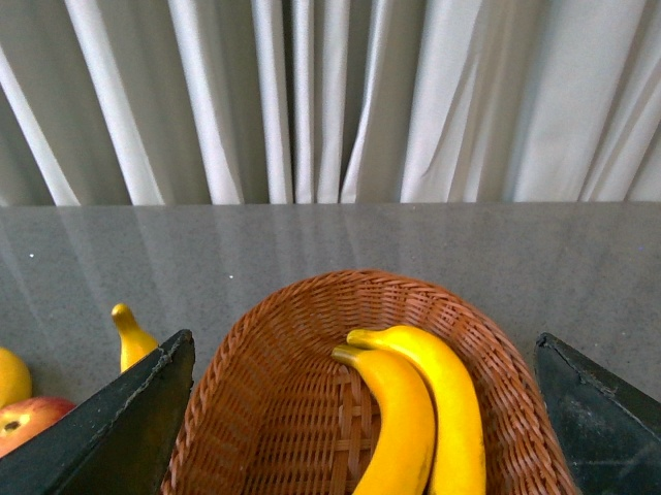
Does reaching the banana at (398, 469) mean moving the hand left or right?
right
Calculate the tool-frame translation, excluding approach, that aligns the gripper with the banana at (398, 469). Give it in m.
right: 0.034 and down: 0.174
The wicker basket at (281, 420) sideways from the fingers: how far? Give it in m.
left: 0.048
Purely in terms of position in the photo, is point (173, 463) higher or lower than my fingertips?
lower
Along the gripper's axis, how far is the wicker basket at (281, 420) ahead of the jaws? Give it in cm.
14.4
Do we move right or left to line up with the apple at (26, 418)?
left
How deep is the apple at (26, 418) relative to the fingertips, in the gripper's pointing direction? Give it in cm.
10.8
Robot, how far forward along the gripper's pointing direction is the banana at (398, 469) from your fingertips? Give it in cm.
7.6
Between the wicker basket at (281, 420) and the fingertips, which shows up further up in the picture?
the fingertips
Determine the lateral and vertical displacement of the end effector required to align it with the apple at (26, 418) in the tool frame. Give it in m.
left: 0.217 and down: 0.168
